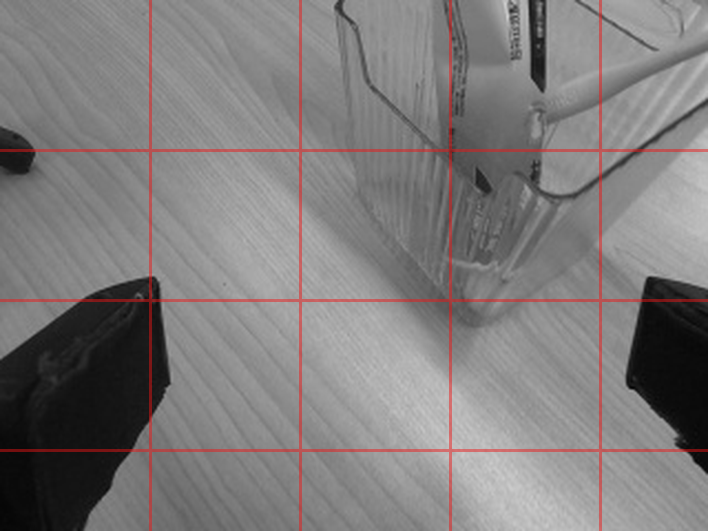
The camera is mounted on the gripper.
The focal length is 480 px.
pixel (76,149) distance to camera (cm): 28.0
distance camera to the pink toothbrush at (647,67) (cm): 16.3
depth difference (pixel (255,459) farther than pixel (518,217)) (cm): 5.5
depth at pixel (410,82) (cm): 21.7
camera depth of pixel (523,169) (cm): 17.7
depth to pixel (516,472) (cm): 19.1
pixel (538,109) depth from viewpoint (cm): 17.0
